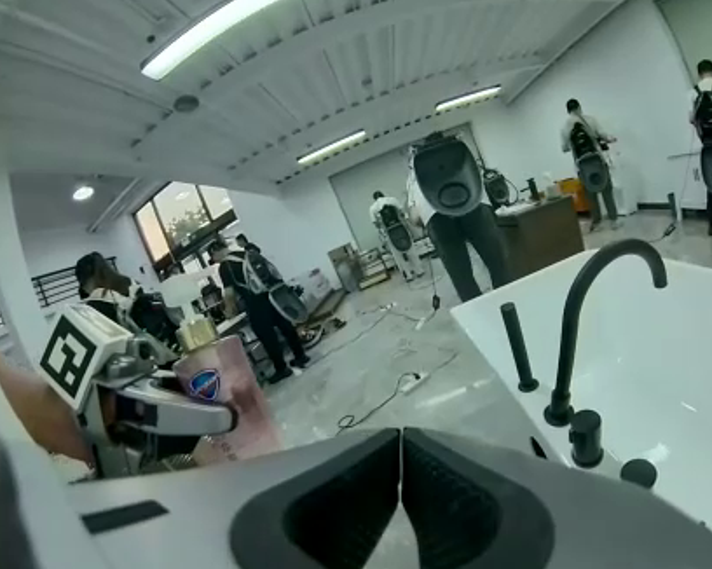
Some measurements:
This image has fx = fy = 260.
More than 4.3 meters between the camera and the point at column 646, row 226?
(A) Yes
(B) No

(B)

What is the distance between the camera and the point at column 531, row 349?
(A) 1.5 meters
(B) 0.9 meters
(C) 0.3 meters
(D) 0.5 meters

(B)

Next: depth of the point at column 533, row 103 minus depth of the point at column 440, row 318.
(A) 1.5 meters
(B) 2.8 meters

(A)

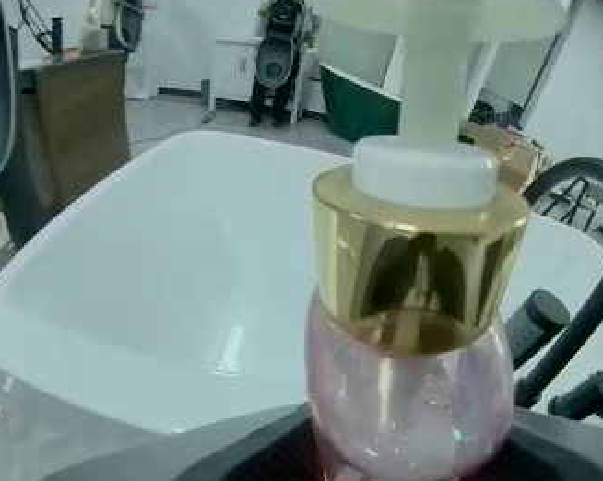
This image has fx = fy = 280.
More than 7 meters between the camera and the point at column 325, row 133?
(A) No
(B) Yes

(A)

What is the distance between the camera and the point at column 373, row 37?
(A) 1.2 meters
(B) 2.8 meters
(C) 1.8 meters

(B)

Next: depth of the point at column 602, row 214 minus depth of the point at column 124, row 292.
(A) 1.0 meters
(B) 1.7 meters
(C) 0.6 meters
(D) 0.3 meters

(B)

